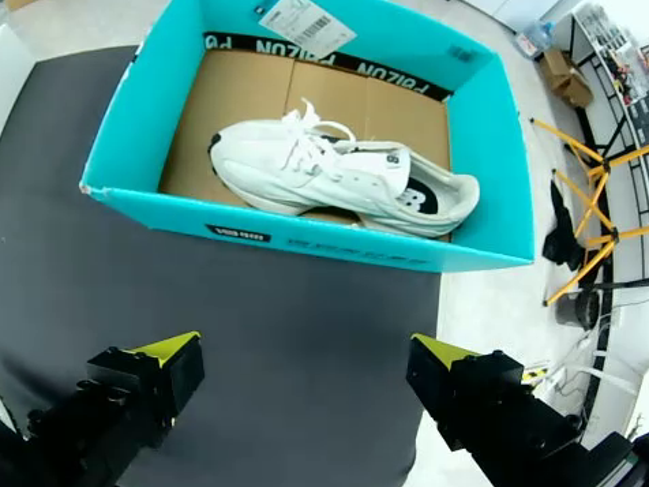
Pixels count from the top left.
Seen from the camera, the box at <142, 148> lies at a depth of 23.8 cm.
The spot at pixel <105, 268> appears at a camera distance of 28.3 cm.
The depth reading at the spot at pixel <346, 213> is 35.0 cm.
